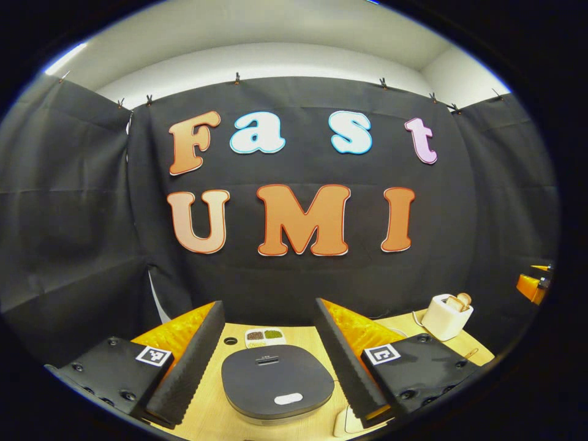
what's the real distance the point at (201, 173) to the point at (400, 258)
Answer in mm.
975 millimetres
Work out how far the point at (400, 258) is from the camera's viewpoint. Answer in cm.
78.5 centimetres
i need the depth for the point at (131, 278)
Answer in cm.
65.4 centimetres
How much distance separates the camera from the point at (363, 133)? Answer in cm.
73.4 centimetres
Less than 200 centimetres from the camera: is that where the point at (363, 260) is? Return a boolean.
true
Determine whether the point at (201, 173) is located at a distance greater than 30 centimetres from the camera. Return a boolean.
true
